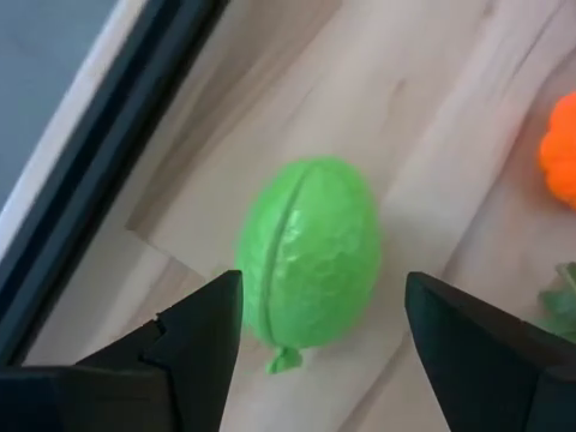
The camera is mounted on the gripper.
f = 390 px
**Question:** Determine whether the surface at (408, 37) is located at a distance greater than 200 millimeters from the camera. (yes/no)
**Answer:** no

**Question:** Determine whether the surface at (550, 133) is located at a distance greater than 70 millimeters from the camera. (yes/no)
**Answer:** yes

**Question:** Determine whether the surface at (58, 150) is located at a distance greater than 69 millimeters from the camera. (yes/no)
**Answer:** yes

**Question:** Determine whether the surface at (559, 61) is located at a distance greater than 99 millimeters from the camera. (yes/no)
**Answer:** yes

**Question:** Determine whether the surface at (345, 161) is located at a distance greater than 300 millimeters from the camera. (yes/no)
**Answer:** no

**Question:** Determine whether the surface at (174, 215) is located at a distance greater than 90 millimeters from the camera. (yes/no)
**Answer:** yes

